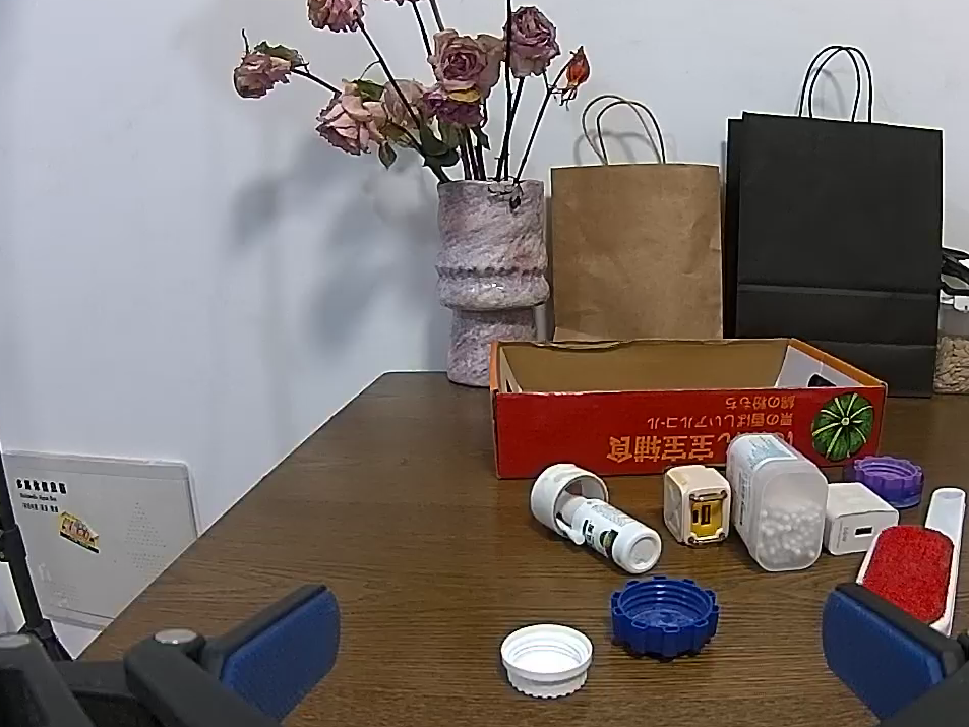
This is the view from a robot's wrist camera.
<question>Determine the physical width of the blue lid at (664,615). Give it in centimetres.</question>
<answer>5.3</answer>
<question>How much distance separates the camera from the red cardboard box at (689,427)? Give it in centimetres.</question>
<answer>59.5</answer>
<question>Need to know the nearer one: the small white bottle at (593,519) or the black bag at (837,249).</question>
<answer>small white bottle</answer>
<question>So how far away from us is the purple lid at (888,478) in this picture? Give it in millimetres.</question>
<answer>531</answer>
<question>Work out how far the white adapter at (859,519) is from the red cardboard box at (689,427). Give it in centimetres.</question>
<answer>17.4</answer>
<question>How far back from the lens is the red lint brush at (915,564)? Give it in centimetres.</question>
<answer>38.0</answer>
